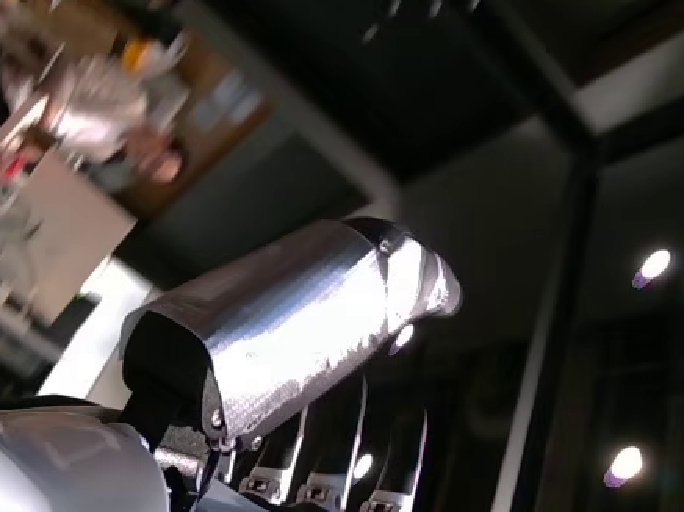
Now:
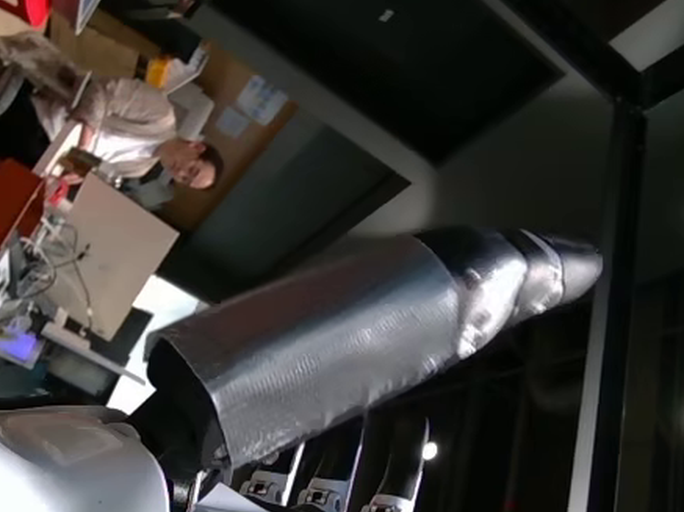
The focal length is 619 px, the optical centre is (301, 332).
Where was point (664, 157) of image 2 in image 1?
[615, 207]
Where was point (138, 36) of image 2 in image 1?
[119, 14]
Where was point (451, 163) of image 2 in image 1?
[416, 186]
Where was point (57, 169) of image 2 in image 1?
[15, 141]
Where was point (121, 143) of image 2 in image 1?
[86, 122]
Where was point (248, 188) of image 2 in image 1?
[212, 183]
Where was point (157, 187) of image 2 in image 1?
[119, 171]
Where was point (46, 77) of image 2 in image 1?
[15, 43]
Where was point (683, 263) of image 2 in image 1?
[621, 310]
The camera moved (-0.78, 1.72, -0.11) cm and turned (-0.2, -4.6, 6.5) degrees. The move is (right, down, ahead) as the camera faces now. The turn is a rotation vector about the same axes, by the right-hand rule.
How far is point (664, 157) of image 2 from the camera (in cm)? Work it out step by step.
Same point in image 1: (615, 207)
Lens distortion: small
Without the rotation = (615, 207) rotated by (0.2, 4.6, -6.5) degrees = (663, 160)
Shift in y = 160 - 157 = 3 px, too small to triangulate
Depth ≈ 295.8 cm
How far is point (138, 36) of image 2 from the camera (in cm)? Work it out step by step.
Same point in image 1: (119, 14)
Lens distortion: small
Without the rotation = (119, 14) rotated by (0.2, 4.6, -6.5) degrees = (138, 38)
Shift in y = 38 - 36 = 2 px, too small to triangulate
Depth ≈ 346.5 cm
